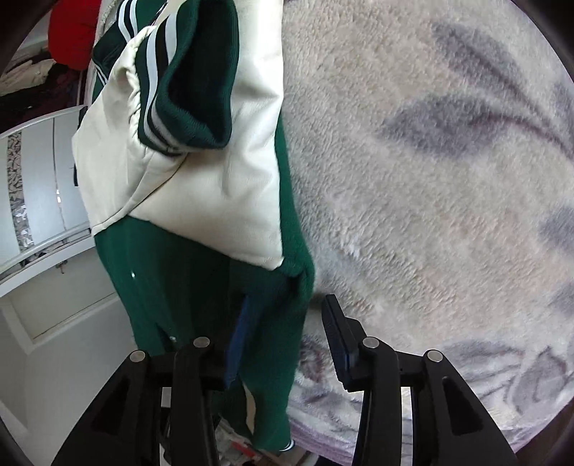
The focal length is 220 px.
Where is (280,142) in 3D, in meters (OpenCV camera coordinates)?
(-0.003, -0.048, 0.099)

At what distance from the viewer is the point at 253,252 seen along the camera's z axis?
104mm

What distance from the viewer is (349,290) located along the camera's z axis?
11.6cm

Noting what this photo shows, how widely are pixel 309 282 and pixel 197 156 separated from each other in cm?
8.9

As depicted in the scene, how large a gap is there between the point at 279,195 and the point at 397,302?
81 mm

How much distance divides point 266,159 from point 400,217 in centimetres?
6.5

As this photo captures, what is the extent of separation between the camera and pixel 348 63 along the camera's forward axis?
0.074m

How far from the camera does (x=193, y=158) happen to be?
0.348 feet

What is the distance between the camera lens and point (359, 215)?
0.327ft

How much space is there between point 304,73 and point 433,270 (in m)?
0.115

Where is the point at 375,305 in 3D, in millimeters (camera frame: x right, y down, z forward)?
(48, 35, 110)

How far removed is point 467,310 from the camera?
0.080 meters

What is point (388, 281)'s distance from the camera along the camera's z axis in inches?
4.02

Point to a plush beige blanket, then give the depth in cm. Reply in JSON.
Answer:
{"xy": [431, 179], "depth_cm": 7.6}

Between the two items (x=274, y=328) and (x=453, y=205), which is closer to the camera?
(x=453, y=205)

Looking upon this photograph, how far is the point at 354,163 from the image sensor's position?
9.3 cm

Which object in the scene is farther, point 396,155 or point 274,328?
point 274,328

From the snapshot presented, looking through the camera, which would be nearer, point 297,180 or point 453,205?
point 453,205
